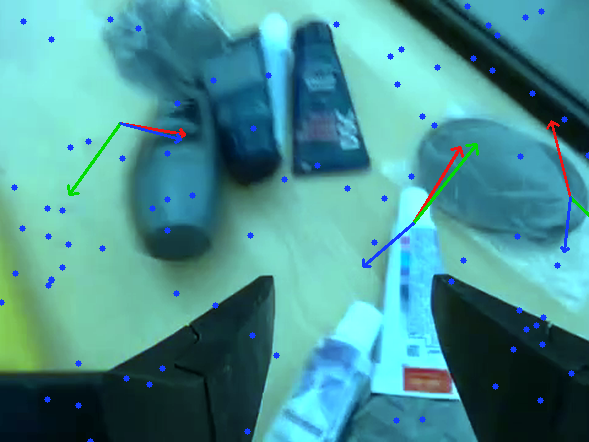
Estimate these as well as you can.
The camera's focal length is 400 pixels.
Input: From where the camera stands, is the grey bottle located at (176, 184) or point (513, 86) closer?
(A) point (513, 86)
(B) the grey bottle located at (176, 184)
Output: B
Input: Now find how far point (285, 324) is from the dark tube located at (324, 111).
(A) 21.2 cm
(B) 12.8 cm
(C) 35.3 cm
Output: B
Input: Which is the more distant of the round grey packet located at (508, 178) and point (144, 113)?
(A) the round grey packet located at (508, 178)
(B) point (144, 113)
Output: B
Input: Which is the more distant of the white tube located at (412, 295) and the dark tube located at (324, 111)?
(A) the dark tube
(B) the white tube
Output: A
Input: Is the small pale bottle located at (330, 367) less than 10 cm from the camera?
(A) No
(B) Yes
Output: A
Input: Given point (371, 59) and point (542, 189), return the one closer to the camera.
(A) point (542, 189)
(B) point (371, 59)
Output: A
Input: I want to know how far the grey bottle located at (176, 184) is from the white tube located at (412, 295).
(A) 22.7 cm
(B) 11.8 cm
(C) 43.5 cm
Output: B
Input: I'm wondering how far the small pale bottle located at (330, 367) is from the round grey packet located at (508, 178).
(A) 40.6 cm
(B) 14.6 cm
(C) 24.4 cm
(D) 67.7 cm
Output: B
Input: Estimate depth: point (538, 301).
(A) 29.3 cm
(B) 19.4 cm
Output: B
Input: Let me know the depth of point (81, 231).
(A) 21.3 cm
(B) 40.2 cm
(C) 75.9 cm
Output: A
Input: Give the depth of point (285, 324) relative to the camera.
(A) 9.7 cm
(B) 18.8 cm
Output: B
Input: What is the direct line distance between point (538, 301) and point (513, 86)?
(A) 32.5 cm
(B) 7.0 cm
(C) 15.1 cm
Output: C
